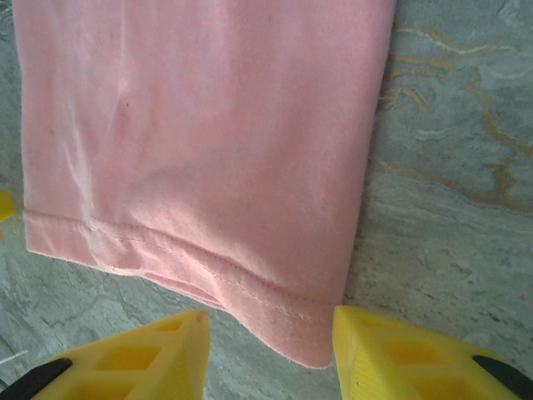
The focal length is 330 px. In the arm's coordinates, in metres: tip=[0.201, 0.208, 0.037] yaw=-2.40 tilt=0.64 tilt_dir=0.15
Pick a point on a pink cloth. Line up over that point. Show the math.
Pink cloth: pixel (196, 131)
Spot straight below the gripper: (292, 306)
Offset right in the picture: about -0.040 m
Offset up in the picture: about 0.058 m
Picture right, in the arm's axes = (cos(yaw), sin(yaw)) = (cos(-2.40), sin(-2.40)) = (-0.737, -0.675)
Picture up, in the arm's axes = (-sin(yaw), cos(yaw)) = (0.675, -0.737)
Move = offset right * picture right + offset up * picture up = -0.040 * (-0.737, -0.675) + 0.058 * (0.675, -0.737) = (0.069, -0.016) m
Goal = tip + move = (0.201, 0.208) + (0.069, -0.016) = (0.270, 0.192) m
Distance to move = sqrt(0.069^2 + (-0.016)^2) = 0.071 m
Lined up to begin with (within 0.02 m)? 0.071 >= 0.02, so no
